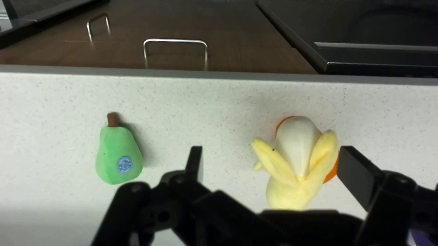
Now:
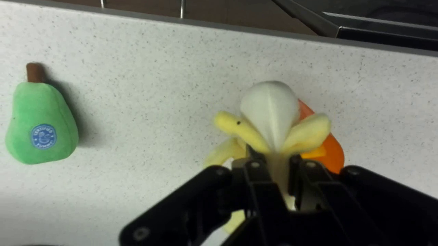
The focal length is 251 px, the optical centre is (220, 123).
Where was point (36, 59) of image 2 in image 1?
[112, 109]
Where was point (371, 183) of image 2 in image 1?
on the gripper
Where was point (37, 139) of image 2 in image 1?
[121, 167]
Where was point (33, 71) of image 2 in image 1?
[112, 119]
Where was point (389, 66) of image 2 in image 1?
[364, 93]
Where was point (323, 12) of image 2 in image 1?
[315, 43]
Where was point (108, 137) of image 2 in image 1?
[161, 159]
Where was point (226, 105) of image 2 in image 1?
[248, 129]
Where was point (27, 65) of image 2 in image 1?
[107, 115]
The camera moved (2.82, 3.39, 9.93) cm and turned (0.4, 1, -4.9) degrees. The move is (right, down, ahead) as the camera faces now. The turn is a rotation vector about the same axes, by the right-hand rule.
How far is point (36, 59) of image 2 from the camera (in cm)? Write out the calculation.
Same point in image 1: (112, 109)
Lens distortion: small
With the camera's turn undone = (112, 109) rotated by (-0.4, -1, 4.9) degrees = (108, 101)
Disparity in x = 108 - 36 = 72 px
Pixels from centre = 108 - 220 = -112 px
Depth = (focal length * move right - pixels from centre * move ahead) / disparity = (251 * 2.82 - (-112) * 9.93) / 72 = (707.82 - (-1112.16)) / 72 = 1819.98 / 72 = 25.3 cm
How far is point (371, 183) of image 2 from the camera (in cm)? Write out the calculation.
Same point in image 1: it moves with the camera, so can't triangulate
Estimated depth ~ 11.1 cm
